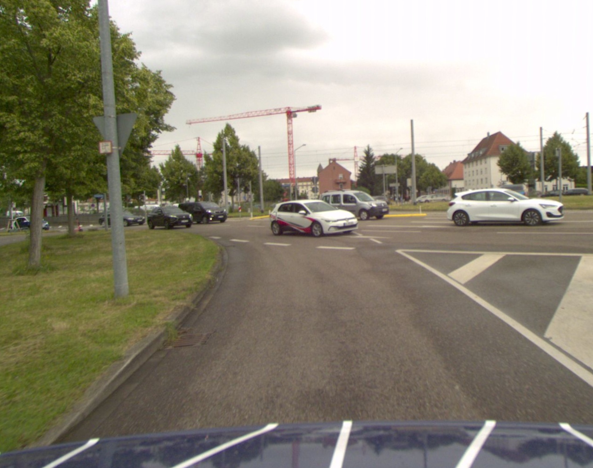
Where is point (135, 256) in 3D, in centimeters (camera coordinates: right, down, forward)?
(-511, 72, 1473)

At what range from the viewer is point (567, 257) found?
344 inches

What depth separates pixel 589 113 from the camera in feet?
126

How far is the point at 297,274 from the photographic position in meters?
9.57

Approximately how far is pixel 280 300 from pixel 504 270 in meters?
4.41

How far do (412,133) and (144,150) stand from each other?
27.2 meters

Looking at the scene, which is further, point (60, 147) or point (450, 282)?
point (60, 147)

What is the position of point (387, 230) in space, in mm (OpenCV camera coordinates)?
(4041, -152, 17848)

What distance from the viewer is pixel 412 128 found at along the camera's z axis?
133ft

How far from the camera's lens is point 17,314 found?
25.3 feet

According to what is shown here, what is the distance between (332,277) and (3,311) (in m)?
5.84

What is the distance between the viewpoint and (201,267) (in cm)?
1077

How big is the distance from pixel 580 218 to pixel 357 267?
43.4ft

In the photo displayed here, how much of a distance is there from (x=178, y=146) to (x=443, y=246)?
7111cm

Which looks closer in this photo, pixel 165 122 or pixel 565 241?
pixel 565 241

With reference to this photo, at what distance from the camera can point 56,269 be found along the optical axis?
1307cm

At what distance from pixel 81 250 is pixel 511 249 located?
17.2 metres

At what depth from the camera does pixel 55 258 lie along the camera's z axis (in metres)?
16.9

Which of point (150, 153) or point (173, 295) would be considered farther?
point (150, 153)

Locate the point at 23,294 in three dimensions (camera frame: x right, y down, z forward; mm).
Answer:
(-5396, 1196, 9439)

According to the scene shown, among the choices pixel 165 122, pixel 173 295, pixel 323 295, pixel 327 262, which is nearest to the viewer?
pixel 323 295

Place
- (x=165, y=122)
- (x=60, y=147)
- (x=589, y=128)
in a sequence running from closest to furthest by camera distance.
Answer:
(x=60, y=147)
(x=165, y=122)
(x=589, y=128)

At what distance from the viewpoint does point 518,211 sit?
578 inches
